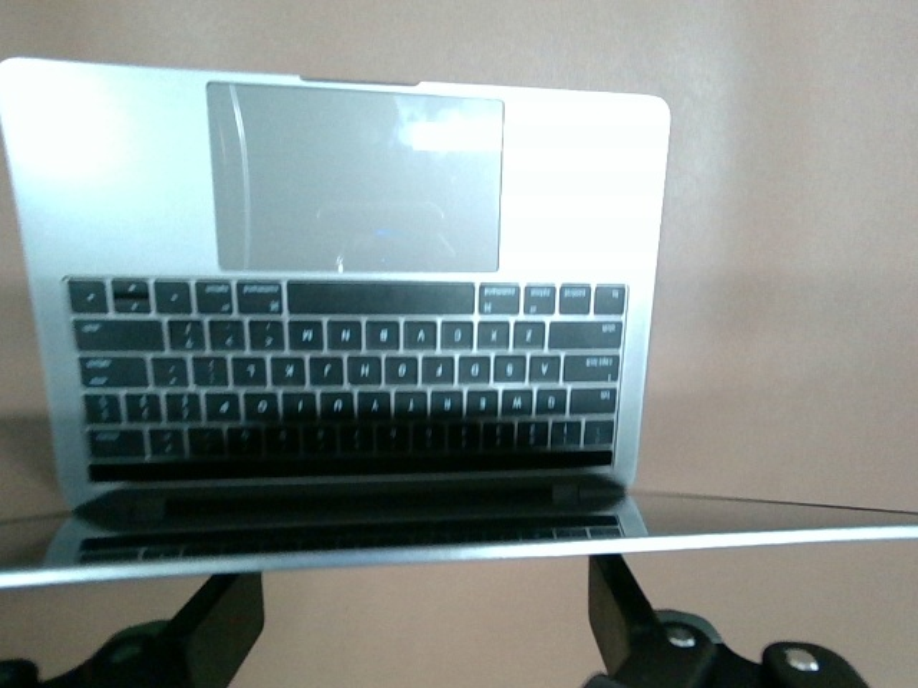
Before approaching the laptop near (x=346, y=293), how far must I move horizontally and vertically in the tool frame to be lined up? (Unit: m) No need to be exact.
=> 0.05m left and 0.08m up
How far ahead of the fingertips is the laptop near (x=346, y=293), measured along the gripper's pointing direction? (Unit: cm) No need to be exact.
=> 11cm
